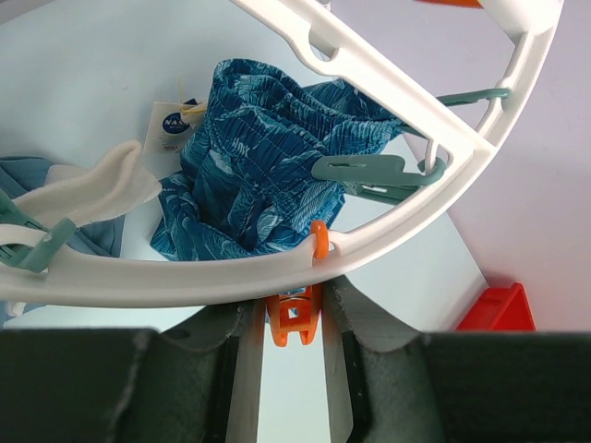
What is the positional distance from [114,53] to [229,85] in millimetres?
236

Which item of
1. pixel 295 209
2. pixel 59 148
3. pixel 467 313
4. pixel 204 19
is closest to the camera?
pixel 295 209

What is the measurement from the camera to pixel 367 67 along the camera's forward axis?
0.350 ft

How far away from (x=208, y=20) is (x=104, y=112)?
0.608 feet

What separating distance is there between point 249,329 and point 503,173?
0.71 m

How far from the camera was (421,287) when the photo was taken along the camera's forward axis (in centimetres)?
71.1

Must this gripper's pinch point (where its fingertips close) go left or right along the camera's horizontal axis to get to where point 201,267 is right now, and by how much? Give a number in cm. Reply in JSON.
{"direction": "left", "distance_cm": 2.5}

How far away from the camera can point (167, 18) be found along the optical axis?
1.457ft

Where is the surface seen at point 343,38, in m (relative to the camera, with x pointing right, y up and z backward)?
(0.012, 0.051, -0.100)

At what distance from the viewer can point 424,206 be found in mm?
134

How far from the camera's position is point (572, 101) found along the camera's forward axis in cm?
52.4

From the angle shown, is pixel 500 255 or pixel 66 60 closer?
pixel 66 60

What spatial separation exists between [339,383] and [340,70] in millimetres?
82

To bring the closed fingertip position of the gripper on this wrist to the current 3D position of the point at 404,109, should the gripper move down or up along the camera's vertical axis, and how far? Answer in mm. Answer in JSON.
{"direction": "up", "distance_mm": 54}

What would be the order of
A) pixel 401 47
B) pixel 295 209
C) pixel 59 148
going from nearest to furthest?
pixel 295 209
pixel 59 148
pixel 401 47

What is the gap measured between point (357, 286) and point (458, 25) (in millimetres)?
419

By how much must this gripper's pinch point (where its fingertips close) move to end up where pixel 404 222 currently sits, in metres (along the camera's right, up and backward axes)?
(0.039, 0.018, 0.018)

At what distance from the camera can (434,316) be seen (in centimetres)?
72.8

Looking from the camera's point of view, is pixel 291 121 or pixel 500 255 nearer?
pixel 291 121

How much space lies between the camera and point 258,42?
1.697 ft

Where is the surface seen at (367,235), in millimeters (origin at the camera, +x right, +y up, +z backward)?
(23, -4, -126)

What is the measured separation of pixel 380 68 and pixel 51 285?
105 mm

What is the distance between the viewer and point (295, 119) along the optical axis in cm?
23.3

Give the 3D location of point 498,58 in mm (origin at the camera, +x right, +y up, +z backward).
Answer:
(288, 241, -536)

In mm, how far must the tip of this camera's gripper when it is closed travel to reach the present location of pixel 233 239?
86

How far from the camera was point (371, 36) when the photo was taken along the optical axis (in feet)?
2.02

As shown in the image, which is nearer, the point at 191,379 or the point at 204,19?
the point at 191,379
